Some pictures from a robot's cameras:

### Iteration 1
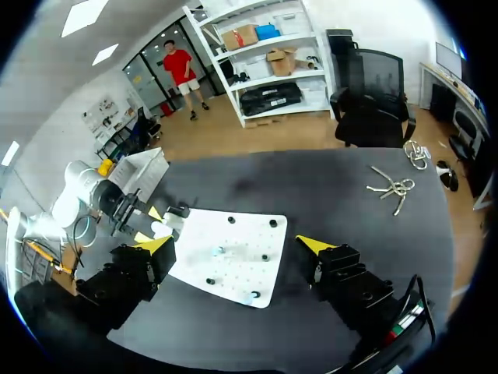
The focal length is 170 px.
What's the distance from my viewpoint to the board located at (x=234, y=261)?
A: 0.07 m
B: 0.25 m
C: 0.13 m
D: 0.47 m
B
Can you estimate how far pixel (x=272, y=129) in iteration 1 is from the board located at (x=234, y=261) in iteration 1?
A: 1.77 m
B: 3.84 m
A
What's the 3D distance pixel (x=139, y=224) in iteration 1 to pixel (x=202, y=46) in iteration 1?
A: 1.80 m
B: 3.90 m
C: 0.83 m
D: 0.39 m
B

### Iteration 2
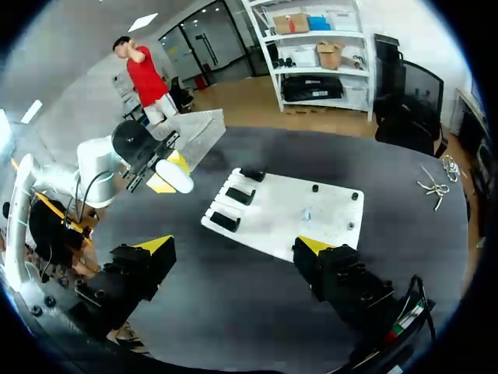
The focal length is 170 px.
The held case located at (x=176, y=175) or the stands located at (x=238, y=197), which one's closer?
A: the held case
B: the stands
A

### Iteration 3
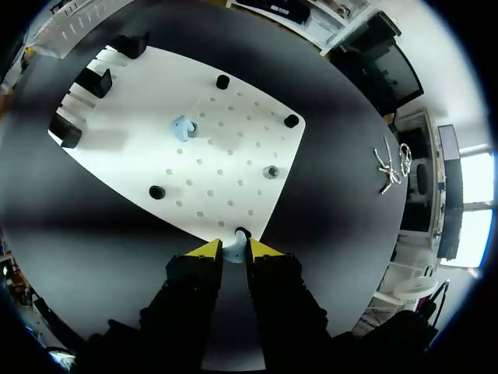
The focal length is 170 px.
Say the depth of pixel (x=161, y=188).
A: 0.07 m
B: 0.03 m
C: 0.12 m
C

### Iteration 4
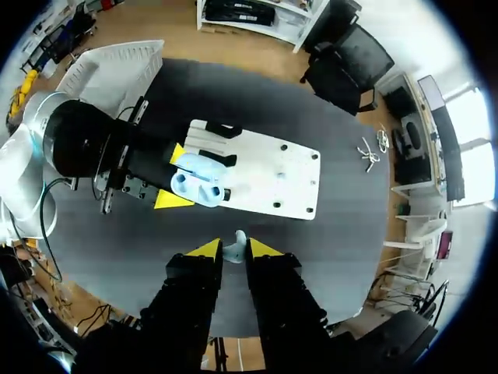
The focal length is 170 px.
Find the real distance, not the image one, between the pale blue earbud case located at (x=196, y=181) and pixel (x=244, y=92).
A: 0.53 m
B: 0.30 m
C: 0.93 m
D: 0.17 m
B
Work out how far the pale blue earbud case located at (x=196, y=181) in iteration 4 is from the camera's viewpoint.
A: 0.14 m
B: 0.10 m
A
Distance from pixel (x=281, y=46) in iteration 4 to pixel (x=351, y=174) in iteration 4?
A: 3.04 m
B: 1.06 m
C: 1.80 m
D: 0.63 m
C
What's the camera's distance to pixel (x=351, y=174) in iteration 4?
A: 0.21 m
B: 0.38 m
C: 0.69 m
B
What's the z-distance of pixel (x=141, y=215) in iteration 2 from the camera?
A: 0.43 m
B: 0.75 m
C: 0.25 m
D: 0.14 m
A
